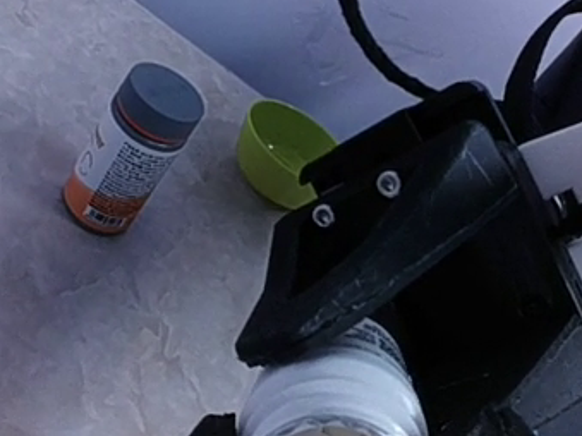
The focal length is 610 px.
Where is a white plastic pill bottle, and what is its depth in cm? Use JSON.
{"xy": [333, 424], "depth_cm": 7.7}
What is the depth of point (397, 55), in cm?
73.1
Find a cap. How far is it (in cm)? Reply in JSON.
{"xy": [162, 103], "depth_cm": 33.1}
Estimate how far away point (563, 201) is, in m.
0.168
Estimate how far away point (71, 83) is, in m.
0.467
